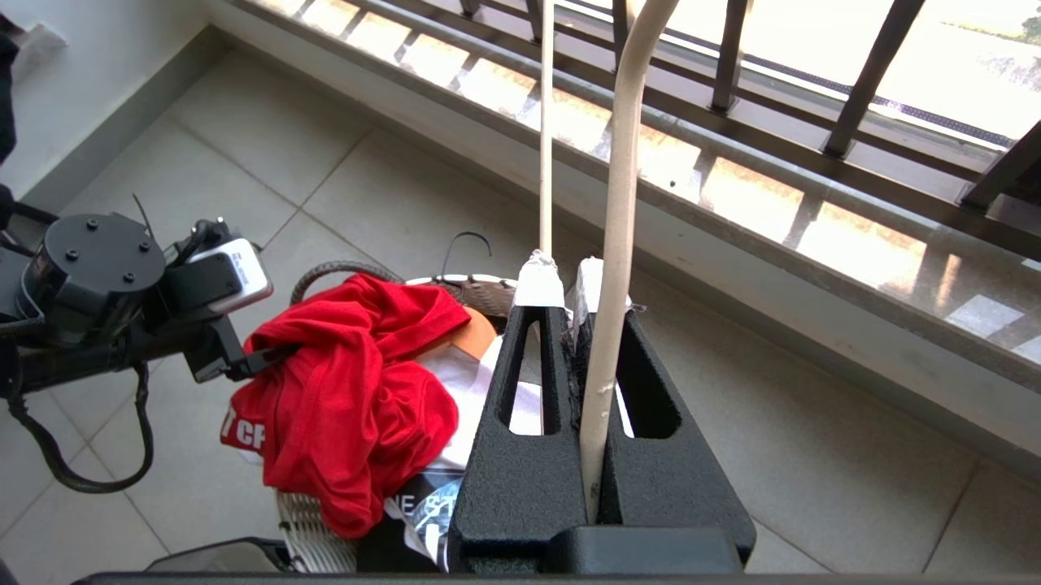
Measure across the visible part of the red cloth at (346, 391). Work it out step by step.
Real size ≈ 23.8 cm
Edge pixels: (265, 483), (439, 288)
Size in pixels = √((439 - 265)² + (483 - 288)²) = 261 px
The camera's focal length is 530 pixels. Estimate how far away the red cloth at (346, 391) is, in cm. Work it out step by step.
Distance = focal length × real size / size in pixels = 530 × 23.8 / 261 = 48.3 cm
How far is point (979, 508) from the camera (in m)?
0.678
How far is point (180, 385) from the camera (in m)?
1.035
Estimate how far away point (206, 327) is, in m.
0.370
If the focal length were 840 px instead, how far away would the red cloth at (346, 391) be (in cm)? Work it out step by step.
Distance = focal length × real size / size in pixels = 840 × 23.8 / 261 = 76.6 cm
